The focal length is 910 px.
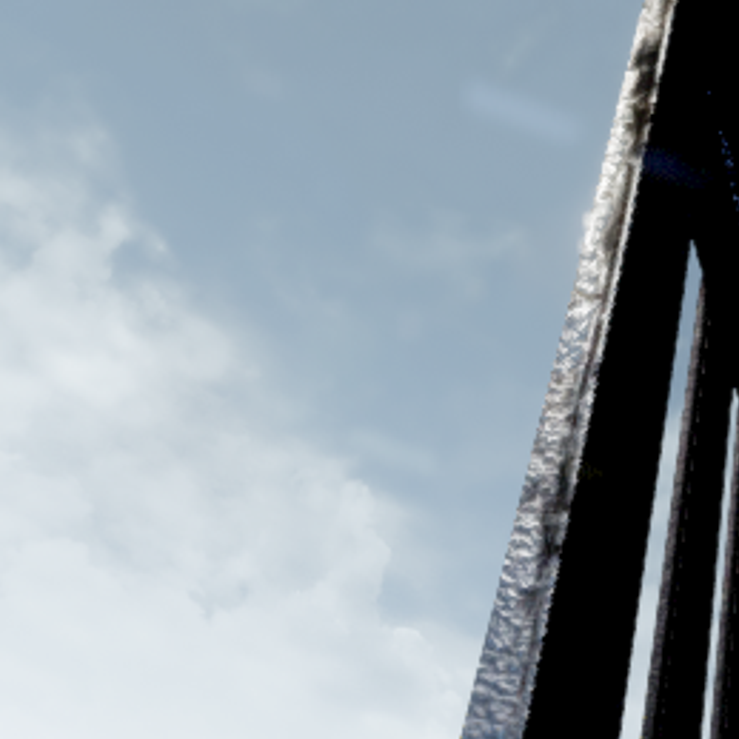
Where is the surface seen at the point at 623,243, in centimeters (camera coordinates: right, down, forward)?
(125, -62, 429)

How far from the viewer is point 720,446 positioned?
6.28 meters

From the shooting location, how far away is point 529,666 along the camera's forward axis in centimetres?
318

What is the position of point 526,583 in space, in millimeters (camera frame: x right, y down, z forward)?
(600, 777, 3389)

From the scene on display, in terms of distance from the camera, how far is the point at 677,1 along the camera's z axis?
5.51 metres

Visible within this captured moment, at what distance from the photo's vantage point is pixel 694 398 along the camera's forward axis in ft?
19.0

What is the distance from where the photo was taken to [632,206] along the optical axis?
14.5 feet

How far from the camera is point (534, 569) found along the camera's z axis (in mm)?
3409

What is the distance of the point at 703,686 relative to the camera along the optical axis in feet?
18.0

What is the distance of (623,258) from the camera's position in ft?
13.9

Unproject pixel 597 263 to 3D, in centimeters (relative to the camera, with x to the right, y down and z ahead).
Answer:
(112, -52, 428)

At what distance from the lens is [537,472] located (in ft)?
12.1
